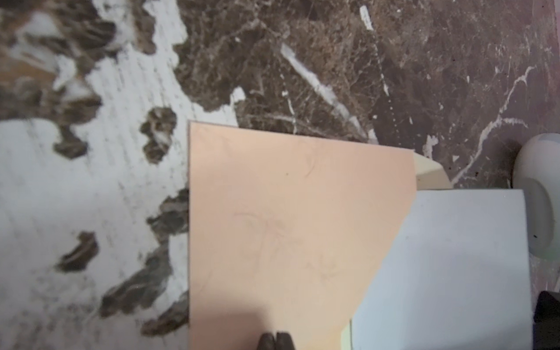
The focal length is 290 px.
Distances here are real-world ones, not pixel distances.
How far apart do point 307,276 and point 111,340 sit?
63 mm

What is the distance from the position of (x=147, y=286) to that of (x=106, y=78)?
0.164ft

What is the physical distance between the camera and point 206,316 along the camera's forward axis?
8.4 cm

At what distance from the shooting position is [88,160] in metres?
0.068

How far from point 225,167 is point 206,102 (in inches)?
0.75

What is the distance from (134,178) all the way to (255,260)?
0.142ft

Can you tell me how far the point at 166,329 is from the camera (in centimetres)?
7.7

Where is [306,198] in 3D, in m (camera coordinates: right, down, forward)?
(0.010, 0.008, 0.109)

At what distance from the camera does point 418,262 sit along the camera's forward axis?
142 mm

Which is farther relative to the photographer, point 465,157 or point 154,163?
point 465,157

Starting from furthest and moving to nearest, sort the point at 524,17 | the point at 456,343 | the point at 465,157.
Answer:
the point at 524,17 → the point at 465,157 → the point at 456,343

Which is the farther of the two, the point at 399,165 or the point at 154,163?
the point at 399,165

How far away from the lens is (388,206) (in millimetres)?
138

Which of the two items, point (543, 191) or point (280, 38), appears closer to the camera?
point (280, 38)

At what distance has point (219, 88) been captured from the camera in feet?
0.298

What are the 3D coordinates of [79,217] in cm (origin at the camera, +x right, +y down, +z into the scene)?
(-4.6, 0.9, 6.7)

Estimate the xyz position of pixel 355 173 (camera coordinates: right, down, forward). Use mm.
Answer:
(32, -1, 126)

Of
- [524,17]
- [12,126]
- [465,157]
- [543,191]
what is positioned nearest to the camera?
[12,126]

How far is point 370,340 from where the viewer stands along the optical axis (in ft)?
0.413

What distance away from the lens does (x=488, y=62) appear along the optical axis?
0.244 m

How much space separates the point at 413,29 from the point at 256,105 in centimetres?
12.2

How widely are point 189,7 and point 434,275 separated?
0.145m

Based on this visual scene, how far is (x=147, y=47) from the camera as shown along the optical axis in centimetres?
7.8
